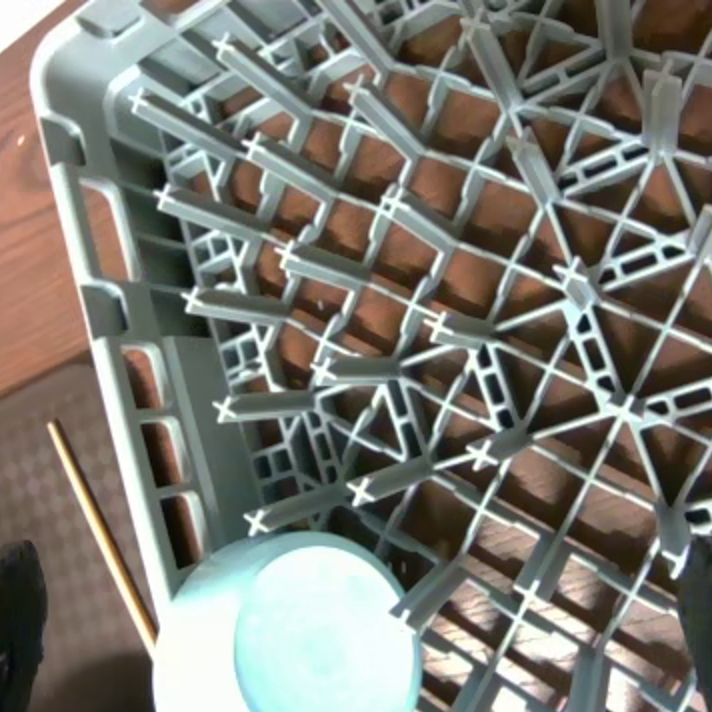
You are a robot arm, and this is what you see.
[request] What is the up/down distance the TCP must travel in the tool frame to align with the light blue cup? Give it in cm. No need to be exact. Answer in JSON. Use signs: + is up.
[reply] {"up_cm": -14}
[request] In the direction the fingers point, how far is the light blue cup ahead of the jaws? Give it in cm. No need to be exact. Answer in JSON.
[reply] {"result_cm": 11}
[request] what's the side-to-side gap from the fingers to the light blue cup
Give it in cm. No need to be exact. Answer in JSON. Use signs: + is right.
[reply] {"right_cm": -3}
